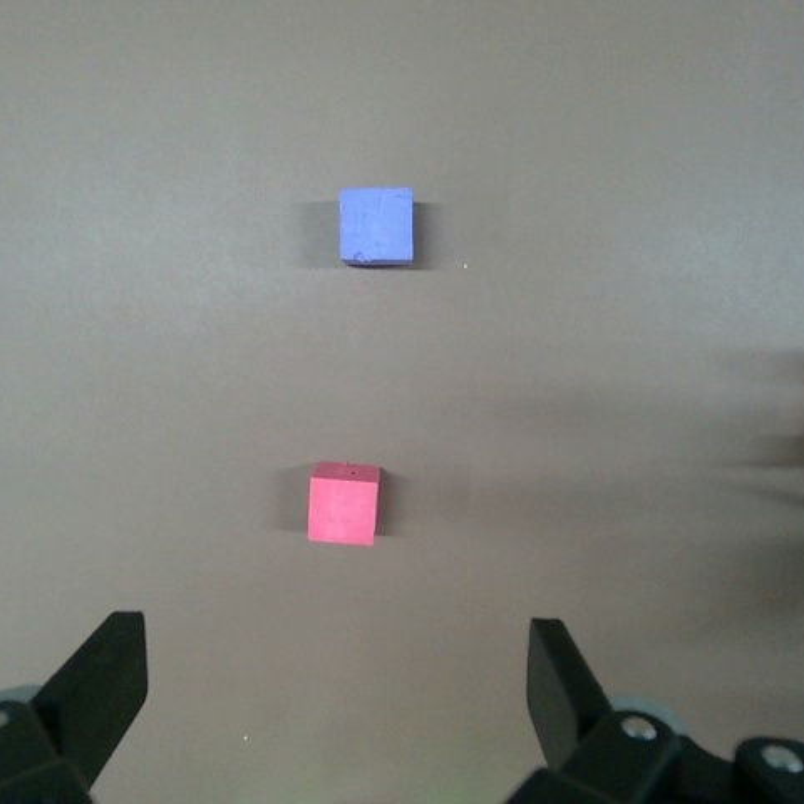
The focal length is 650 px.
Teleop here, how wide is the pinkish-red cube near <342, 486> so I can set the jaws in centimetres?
5.8 centimeters.
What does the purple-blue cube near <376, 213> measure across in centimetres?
5.9 centimeters.
